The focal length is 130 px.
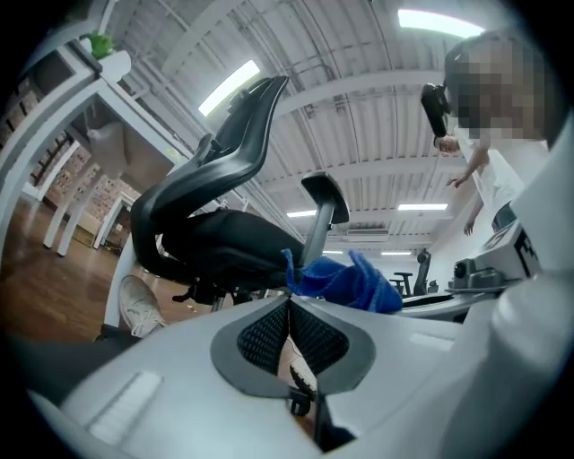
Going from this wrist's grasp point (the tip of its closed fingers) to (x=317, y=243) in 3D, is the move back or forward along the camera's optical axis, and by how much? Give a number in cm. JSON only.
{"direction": "forward", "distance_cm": 18.5}

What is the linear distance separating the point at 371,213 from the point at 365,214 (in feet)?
0.616

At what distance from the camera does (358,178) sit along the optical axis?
111.69 inches

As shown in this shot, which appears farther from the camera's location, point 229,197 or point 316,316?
point 229,197

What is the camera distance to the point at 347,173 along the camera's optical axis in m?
2.689

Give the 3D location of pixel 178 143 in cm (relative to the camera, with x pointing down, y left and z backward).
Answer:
(-33.1, 42.0, -39.3)

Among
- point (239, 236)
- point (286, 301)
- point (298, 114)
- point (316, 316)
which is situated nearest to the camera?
point (316, 316)

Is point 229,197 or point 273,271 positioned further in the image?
point 229,197

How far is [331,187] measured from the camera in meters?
0.331

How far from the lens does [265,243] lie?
23.7 centimetres

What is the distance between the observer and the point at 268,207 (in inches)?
165.25

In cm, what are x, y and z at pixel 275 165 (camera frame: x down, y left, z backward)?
(-155.8, 24.5, -314.8)

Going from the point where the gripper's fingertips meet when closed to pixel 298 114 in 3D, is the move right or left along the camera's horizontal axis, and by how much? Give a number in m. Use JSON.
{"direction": "right", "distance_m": 0.217}

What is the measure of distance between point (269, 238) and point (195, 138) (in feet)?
11.494

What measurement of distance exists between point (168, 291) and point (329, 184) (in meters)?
1.701

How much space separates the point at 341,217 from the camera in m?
0.420

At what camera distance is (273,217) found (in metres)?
4.559

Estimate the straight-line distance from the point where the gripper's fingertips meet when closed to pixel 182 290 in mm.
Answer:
1931

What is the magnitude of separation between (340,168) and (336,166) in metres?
0.106

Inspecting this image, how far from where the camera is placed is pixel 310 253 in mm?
279

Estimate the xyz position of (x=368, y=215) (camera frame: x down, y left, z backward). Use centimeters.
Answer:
(-38.7, -247.6, -369.0)

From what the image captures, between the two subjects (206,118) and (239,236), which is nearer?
(239,236)

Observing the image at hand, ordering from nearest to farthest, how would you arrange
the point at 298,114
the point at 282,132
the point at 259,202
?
the point at 298,114
the point at 282,132
the point at 259,202

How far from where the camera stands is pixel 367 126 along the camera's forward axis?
6.092 feet

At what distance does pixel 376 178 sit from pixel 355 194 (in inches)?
27.50

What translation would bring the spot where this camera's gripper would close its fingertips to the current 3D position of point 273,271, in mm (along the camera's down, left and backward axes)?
(32, 33, -152)

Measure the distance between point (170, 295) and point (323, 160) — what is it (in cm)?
339.8
